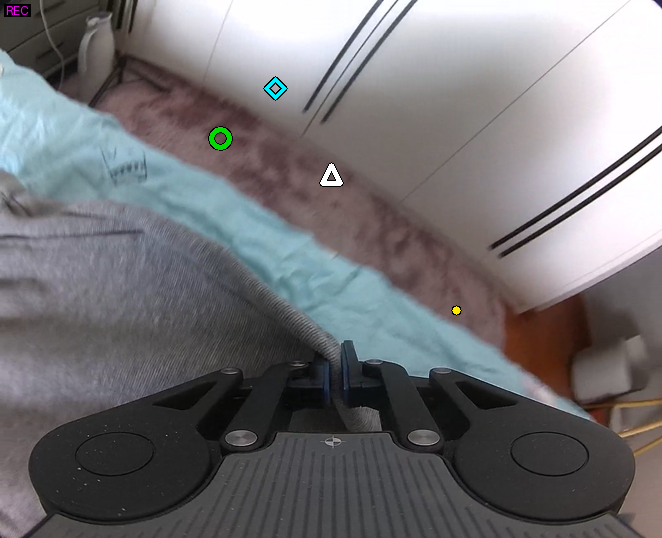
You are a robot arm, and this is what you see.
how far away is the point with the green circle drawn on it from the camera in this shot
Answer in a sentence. The point with the green circle drawn on it is at a depth of 34.6 inches.
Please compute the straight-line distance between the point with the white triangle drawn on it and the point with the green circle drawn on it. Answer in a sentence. The direct distance between the point with the white triangle drawn on it and the point with the green circle drawn on it works out to 15.6 inches.
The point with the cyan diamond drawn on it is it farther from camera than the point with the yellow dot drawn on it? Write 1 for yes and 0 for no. 0
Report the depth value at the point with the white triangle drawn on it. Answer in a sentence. The camera sees the point with the white triangle drawn on it at a depth of 40.7 inches.
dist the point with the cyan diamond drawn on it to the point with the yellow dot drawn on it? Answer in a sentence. Going straight from the point with the cyan diamond drawn on it to the point with the yellow dot drawn on it covers 39.5 inches.
